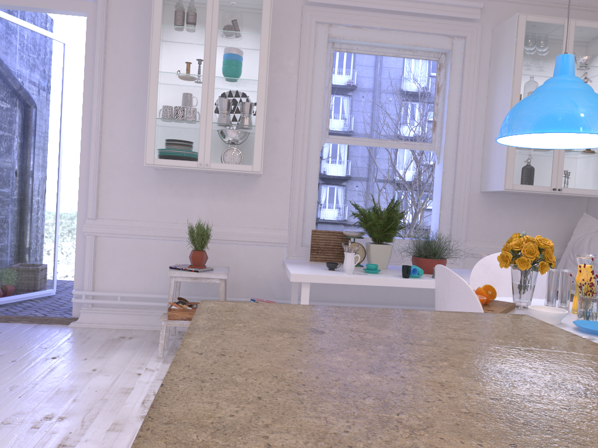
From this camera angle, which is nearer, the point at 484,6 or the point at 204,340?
the point at 204,340

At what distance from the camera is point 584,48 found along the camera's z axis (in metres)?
3.87

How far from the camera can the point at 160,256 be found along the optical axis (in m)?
4.02

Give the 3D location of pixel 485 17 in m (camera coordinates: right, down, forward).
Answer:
(1.51, -1.67, 4.19)

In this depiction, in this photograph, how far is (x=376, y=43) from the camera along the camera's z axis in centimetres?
417

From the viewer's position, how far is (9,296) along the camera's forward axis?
446 centimetres

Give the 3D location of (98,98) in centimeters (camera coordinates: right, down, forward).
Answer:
(-151, -94, 390)

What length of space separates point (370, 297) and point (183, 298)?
5.06 ft

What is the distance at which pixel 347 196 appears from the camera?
753 centimetres

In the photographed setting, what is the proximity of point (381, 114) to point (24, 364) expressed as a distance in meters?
3.13

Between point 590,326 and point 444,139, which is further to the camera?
point 444,139

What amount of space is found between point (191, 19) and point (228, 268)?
177 cm

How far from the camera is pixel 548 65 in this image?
3847 mm

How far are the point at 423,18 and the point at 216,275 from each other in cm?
259

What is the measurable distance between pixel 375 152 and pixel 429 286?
459cm

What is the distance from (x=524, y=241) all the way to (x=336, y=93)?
7.76 feet

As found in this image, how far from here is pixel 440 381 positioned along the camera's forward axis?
0.60 metres

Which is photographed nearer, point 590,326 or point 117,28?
point 590,326

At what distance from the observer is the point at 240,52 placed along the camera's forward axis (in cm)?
362

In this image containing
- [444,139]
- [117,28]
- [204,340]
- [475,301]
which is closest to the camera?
[204,340]

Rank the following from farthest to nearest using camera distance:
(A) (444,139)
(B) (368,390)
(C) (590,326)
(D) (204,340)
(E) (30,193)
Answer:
(E) (30,193) → (A) (444,139) → (C) (590,326) → (D) (204,340) → (B) (368,390)

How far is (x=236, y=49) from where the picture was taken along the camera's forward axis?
143 inches

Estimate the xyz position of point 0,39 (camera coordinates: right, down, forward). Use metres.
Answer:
(-2.43, -1.50, 4.22)
